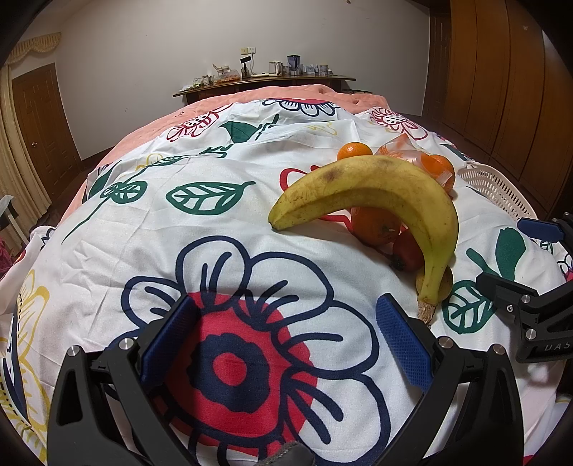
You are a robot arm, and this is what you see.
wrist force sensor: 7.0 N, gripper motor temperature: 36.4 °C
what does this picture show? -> a robot's black and blue gripper fingers are in front of a bed or table covered in floral fabric, with a banana and other round fruit on it.
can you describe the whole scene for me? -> a white cloth with big red, navy, green and yellow flower and leaf patterns covers most of the view, with a banana lying over some round red and orange produce. black gripper parts with blue pads reach in from the bottom and the right side. in the back there's a shelf with assorted small items against a grey wall, plus brown wooden doors and a curtain.
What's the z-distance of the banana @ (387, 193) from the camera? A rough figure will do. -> 11 cm from the camera.
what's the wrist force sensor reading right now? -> the wrist force sensor reads 7.0 N.
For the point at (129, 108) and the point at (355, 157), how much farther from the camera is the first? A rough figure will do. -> Looks like 199 cm.
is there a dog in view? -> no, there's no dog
